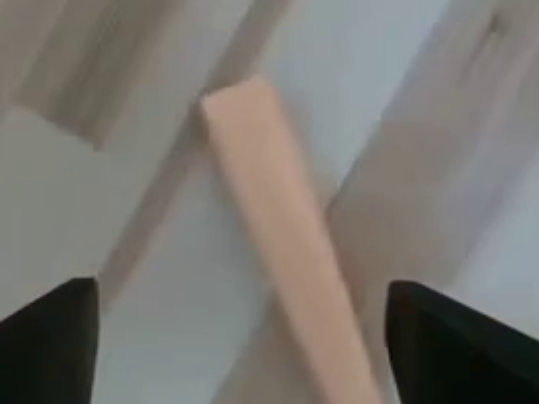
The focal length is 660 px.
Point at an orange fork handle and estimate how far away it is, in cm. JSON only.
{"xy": [293, 275], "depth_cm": 16.9}
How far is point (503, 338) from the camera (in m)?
0.082
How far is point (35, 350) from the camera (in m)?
0.077
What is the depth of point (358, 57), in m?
0.170
